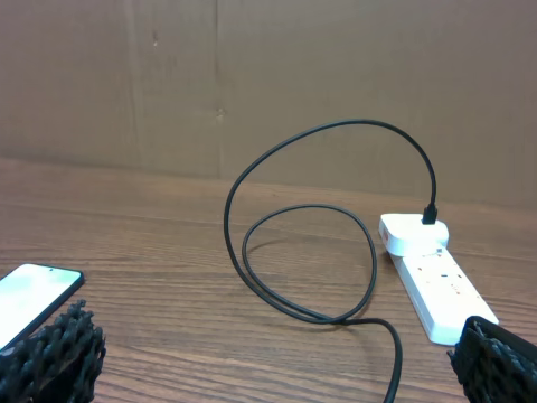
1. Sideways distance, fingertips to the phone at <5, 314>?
25cm to the left.
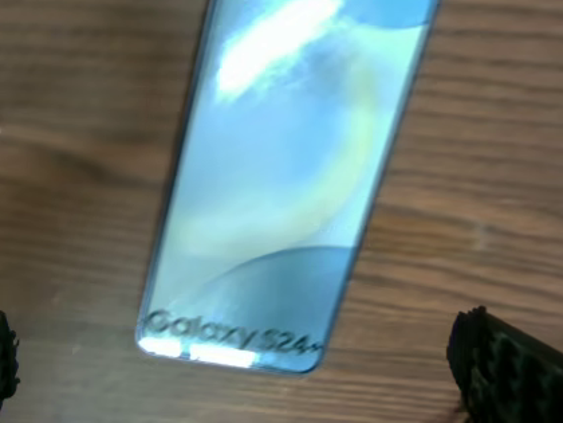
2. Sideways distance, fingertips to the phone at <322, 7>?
3cm to the right.
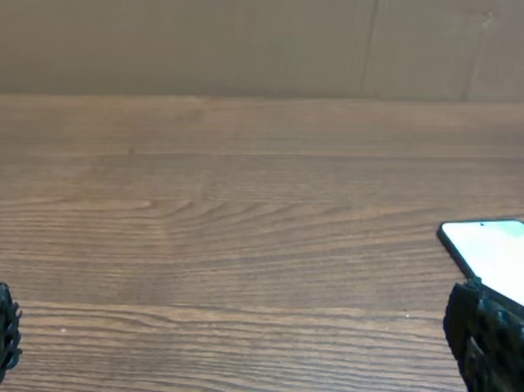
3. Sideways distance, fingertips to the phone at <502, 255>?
22cm to the right.
